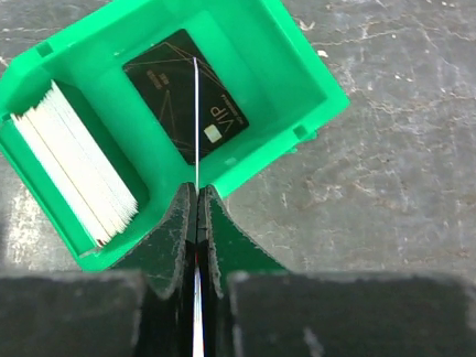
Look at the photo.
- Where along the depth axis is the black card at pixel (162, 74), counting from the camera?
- about 0.30 m
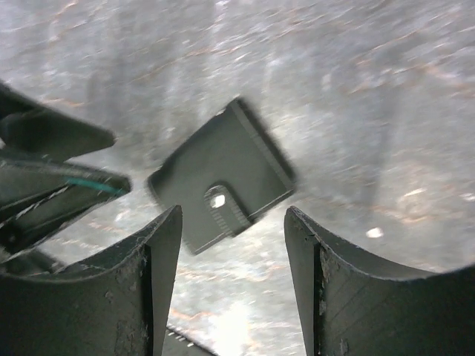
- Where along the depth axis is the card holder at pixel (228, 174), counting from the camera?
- about 0.22 m
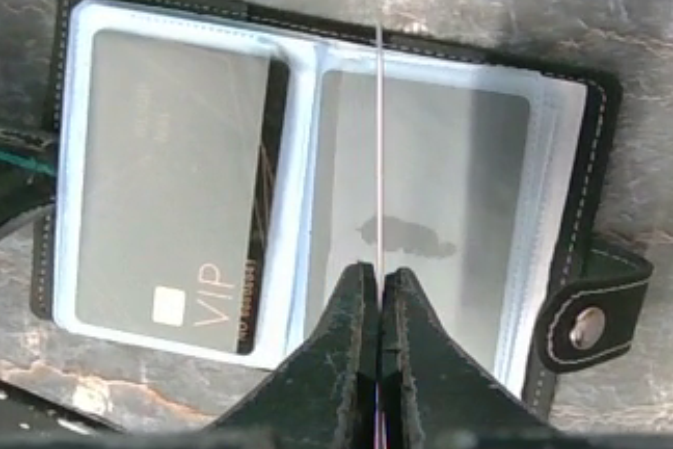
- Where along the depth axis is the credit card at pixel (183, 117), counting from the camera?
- about 0.22 m
